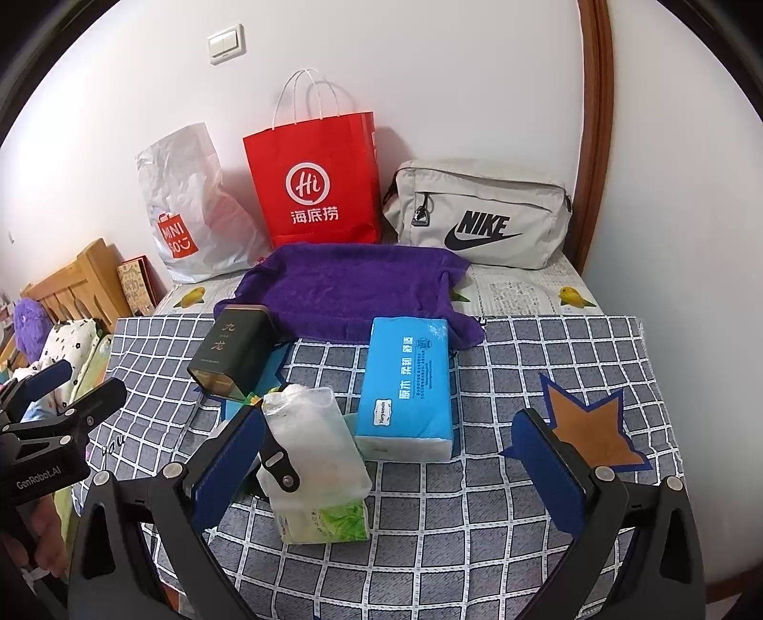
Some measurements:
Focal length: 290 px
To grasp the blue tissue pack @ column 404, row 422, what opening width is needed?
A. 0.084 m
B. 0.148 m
A
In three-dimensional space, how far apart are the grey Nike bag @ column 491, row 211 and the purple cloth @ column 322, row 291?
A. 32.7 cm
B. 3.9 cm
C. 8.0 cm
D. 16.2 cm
A
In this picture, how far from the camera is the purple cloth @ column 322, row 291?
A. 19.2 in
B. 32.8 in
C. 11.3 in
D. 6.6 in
A
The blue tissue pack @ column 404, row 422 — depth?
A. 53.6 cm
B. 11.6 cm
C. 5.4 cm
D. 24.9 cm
D
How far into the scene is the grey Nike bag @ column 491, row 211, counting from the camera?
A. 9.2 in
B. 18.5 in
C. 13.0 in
B
